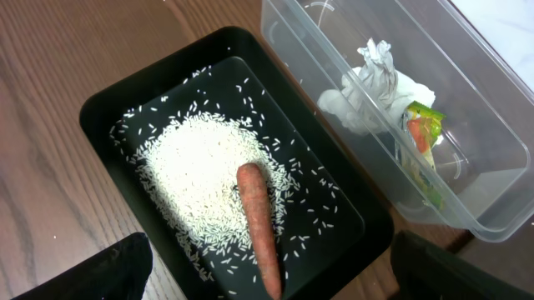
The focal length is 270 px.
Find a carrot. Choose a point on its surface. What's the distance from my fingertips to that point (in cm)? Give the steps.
Where the fingertips would meet: pixel (266, 246), depth: about 9.5 cm
Carrot: pixel (251, 182), depth: about 25.7 cm
Ahead = object depth - fingertip depth = 25.7 - 9.5 = 16.2 cm
Right of the fingertips: about -1.6 cm
Down from the fingertips: about -0.4 cm
Total distance = sqrt(ahead^2 + right^2 + down^2) = sqrt(16.2^2 + (-1.6)^2 + (-0.4)^2) = 16.3 cm
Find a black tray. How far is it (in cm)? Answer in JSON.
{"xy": [342, 250], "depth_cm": 27.7}
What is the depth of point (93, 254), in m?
0.252
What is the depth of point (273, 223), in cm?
27.5
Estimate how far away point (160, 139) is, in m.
0.284
